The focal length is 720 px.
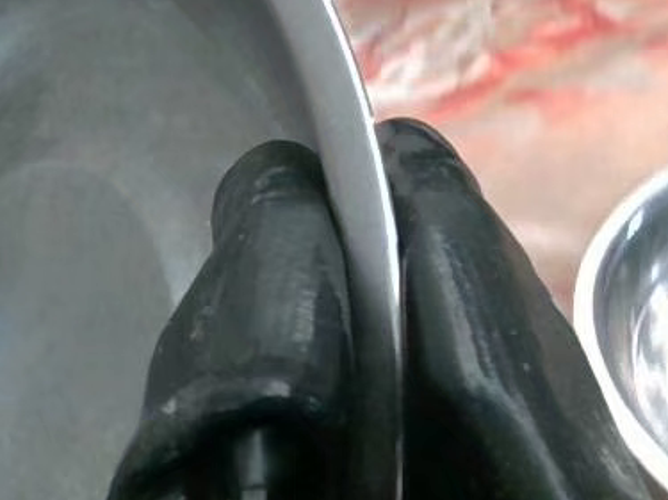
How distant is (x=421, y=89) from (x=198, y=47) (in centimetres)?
28.7

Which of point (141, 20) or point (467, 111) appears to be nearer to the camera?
point (141, 20)

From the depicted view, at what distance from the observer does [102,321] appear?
0.128 metres

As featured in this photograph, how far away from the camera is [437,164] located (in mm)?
78

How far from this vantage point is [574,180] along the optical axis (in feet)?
0.907

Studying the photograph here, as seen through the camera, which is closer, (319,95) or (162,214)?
(319,95)

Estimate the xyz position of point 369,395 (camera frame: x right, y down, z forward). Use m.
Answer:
(0.003, 0.013, 0.065)

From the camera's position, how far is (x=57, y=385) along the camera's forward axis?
0.436 ft

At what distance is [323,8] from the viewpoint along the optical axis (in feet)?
0.259

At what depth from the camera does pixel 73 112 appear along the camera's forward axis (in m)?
0.144

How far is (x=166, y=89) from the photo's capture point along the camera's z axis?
12.6 cm

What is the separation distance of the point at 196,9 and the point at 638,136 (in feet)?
0.744

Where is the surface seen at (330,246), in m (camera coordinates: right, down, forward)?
(0.000, 0.000, 0.067)

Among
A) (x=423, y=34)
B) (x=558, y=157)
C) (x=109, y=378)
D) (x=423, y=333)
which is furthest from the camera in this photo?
(x=423, y=34)

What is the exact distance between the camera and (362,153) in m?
0.071

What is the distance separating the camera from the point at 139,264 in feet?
0.411

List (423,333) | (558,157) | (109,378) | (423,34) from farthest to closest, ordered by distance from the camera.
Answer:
(423,34)
(558,157)
(109,378)
(423,333)

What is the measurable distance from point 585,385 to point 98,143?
0.354 feet

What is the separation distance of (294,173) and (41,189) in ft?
0.302

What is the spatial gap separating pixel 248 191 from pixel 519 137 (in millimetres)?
263

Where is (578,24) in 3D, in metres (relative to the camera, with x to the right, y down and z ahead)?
(0.138, -0.128, 0.406)

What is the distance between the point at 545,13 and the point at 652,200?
0.290 meters

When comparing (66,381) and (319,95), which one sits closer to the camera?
(319,95)
